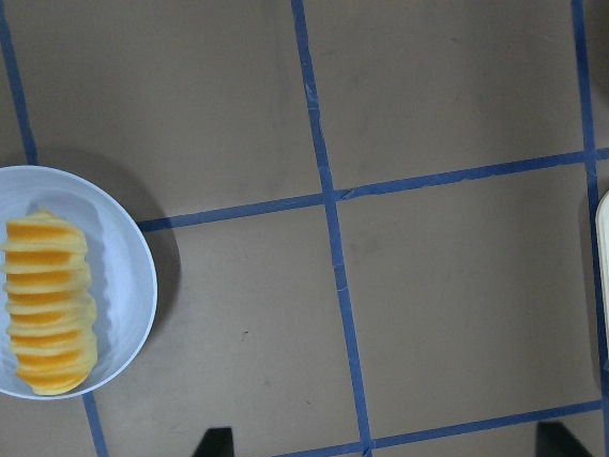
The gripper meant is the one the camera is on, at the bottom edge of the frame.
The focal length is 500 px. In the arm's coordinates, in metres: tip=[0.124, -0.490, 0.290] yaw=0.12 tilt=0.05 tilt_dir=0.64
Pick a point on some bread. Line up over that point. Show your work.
Bread: at (45, 306)
Where the gripper would land: (344, 292)
Offset right in the image ≈ -0.242 m
Offset up in the image ≈ 0.003 m
Image right, in the arm's axes = (cos(yaw), sin(yaw)) = (cos(0.12), sin(0.12)) = (0.993, 0.120)
Image up, in the arm's axes = (-sin(yaw), cos(yaw)) = (-0.120, 0.993)
Move = offset right * image right + offset up * image up = -0.242 * (0.993, 0.120) + 0.003 * (-0.120, 0.993) = (-0.241, -0.026) m
Goal = tip + move = (0.124, -0.490) + (-0.241, -0.026) = (-0.117, -0.516) m
Distance to move = sqrt((-0.241)^2 + (-0.026)^2) = 0.242 m
Lined up before moving (within 0.02 m)? 0.242 >= 0.02, so no
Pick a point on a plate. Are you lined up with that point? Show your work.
Plate: at (126, 278)
Where the gripper would land: (344, 292)
Offset right in the image ≈ -0.193 m
Offset up in the image ≈ 0.019 m
Image right, in the arm's axes = (cos(yaw), sin(yaw)) = (cos(0.12), sin(0.12)) = (0.993, 0.120)
Image up, in the arm's axes = (-sin(yaw), cos(yaw)) = (-0.120, 0.993)
Move = offset right * image right + offset up * image up = -0.193 * (0.993, 0.120) + 0.019 * (-0.120, 0.993) = (-0.194, -0.004) m
Goal = tip + move = (0.124, -0.490) + (-0.194, -0.004) = (-0.070, -0.494) m
Distance to move = sqrt((-0.194)^2 + (-0.004)^2) = 0.194 m
Lined up (within 0.02 m)? 0.194 >= 0.02, so no
